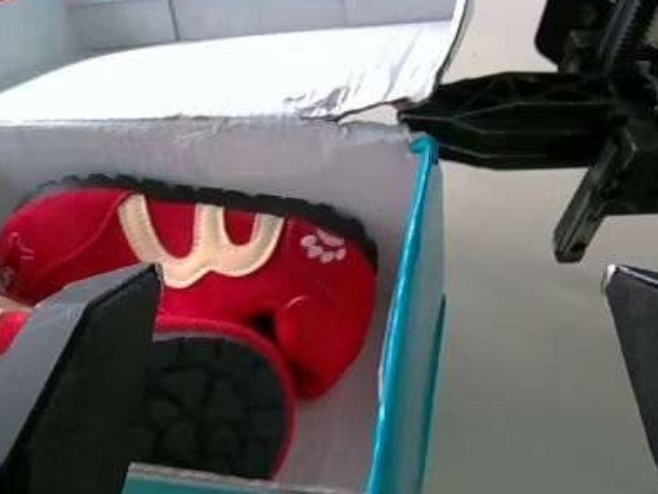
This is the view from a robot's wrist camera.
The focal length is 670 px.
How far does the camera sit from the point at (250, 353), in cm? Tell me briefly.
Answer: 20.8 cm or so.
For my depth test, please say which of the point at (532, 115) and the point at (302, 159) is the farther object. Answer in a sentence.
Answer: The point at (302, 159) sits farther back.
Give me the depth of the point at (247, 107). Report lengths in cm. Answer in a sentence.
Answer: The point at (247, 107) sits about 26.5 cm away.
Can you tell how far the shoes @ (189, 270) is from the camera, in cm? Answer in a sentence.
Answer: The depth is 25.5 cm.
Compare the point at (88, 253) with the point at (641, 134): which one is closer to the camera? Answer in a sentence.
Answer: The point at (641, 134) is nearer.
